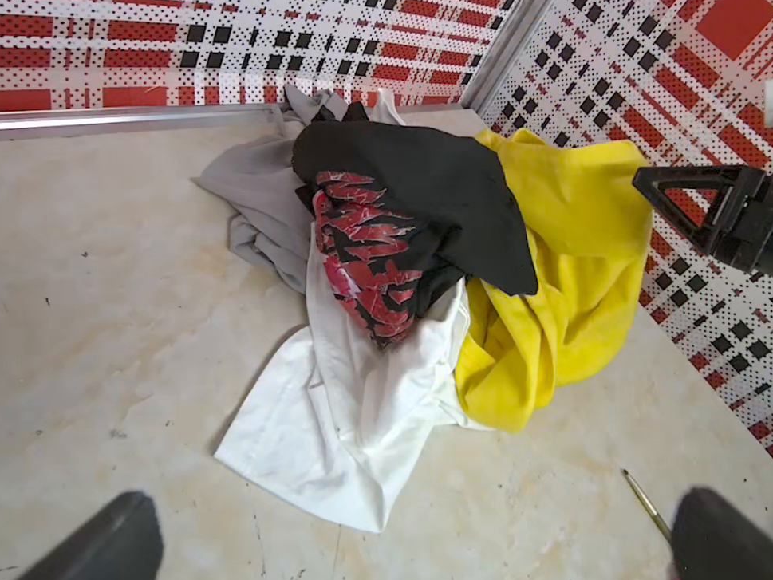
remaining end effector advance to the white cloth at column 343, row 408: 0.271 meters
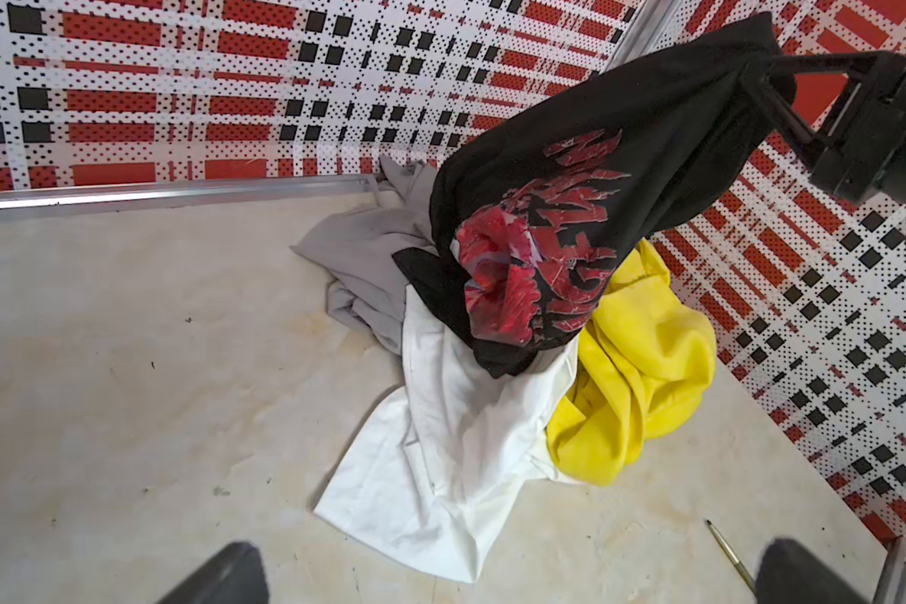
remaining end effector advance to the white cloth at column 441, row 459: 0.275 meters
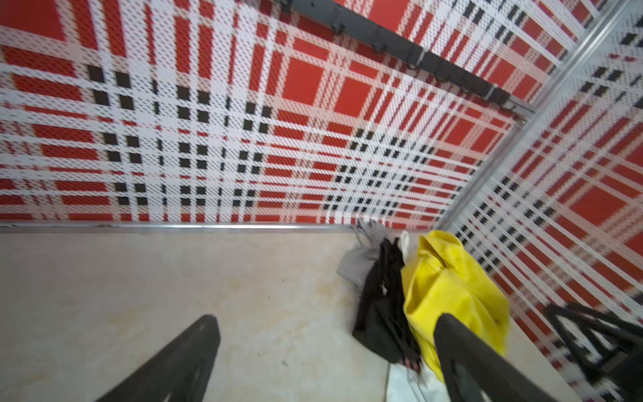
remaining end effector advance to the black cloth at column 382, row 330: 0.202 meters
